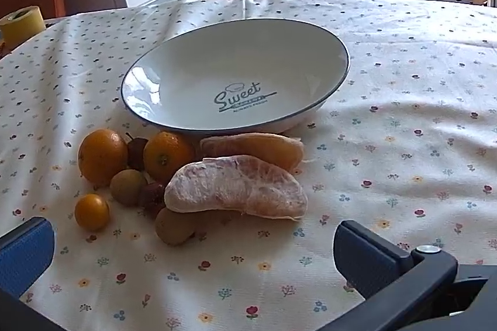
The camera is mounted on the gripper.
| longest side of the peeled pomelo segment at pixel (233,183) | 3 inches. |
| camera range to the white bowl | 17 inches. |
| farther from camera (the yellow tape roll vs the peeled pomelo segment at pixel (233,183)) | The yellow tape roll. |
